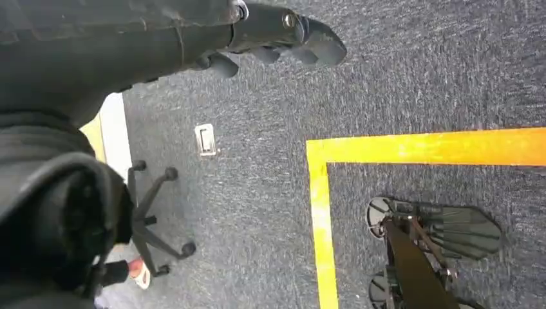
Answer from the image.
the point at <224, 115> distance from the carpet floor at <399, 76> (cm): 54.2
d(the point at <509, 279>, the point at <453, 209>) (cm): 13.5
the point at <386, 116> ↔ the point at <420, 36> distance (cm): 15.2
the point at <453, 209> z-depth (cm): 47.4
distant one of the point at <386, 116>, the point at <224, 115>: point at <224, 115>
